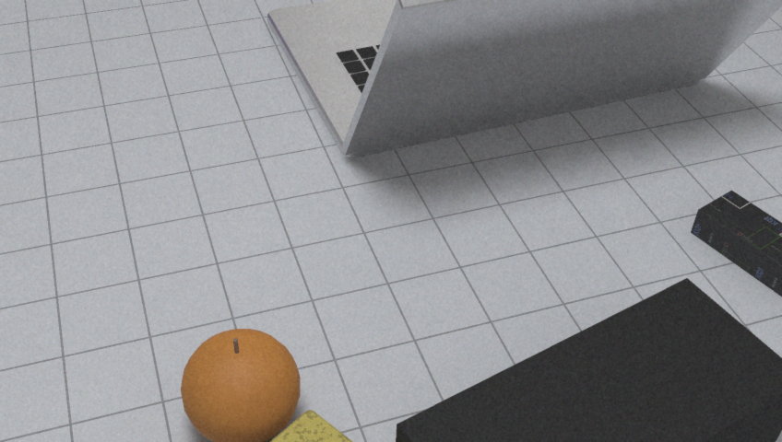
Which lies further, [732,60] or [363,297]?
[732,60]

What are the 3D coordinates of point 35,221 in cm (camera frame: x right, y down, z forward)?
(-25.9, 0.0, 68.0)

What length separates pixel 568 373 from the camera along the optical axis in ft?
1.687

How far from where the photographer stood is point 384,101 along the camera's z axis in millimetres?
663

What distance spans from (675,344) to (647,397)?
0.146 feet

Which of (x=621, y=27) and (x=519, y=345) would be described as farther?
(x=621, y=27)

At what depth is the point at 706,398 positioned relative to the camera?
1.654 ft

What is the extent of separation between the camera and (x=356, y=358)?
59.3 cm

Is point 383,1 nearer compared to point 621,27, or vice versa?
point 621,27

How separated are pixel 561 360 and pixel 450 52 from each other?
22.2cm

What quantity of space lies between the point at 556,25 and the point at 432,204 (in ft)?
0.535

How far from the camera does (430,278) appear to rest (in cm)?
64.9

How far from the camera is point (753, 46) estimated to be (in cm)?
89.4

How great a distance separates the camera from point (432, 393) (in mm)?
574

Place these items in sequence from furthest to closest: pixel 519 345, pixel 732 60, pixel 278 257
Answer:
pixel 732 60 > pixel 278 257 > pixel 519 345

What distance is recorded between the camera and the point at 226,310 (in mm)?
620

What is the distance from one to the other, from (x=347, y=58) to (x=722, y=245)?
14.19 inches

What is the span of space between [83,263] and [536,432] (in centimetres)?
34.3

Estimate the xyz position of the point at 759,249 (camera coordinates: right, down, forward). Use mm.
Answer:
(255, 19, 645)

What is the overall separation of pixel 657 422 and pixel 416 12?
0.270 m

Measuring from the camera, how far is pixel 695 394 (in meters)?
0.506

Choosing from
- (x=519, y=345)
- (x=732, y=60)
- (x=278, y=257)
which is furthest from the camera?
(x=732, y=60)

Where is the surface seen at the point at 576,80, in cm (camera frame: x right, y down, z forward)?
(14.8, -11.2, 74.2)
